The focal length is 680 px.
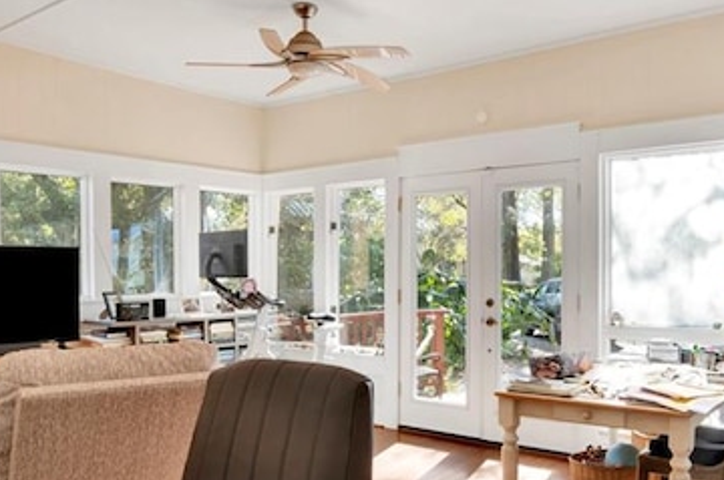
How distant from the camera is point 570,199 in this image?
185 inches

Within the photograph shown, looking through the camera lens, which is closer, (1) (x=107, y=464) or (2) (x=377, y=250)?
(1) (x=107, y=464)

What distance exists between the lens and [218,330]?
19.7 feet

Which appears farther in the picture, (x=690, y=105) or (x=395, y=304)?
(x=395, y=304)

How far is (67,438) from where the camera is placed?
2.34 metres

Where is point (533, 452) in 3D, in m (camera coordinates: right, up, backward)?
(1.24, -1.54, -4.73)

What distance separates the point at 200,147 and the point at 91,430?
14.0ft

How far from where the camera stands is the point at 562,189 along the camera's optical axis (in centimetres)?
476

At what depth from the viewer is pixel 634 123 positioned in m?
4.43

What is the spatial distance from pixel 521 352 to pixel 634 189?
1.42 meters

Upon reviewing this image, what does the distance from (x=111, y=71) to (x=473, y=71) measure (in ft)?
9.48

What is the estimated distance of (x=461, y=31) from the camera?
467 centimetres

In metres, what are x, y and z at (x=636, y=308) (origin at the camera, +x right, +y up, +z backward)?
(1.86, -0.46, -4.43)

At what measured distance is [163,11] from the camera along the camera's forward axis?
178 inches

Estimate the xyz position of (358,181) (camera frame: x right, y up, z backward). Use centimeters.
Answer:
(-1, 50, -599)

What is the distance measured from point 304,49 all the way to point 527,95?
184 centimetres

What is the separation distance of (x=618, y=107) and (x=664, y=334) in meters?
1.55

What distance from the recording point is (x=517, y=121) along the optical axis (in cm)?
502

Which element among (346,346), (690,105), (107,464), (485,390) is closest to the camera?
(107,464)

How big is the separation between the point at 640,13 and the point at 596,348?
7.18ft

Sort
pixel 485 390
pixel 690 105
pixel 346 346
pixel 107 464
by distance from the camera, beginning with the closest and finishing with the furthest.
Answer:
pixel 107 464
pixel 690 105
pixel 485 390
pixel 346 346

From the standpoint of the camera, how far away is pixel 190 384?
2.56 meters

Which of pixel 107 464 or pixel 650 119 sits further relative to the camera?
pixel 650 119
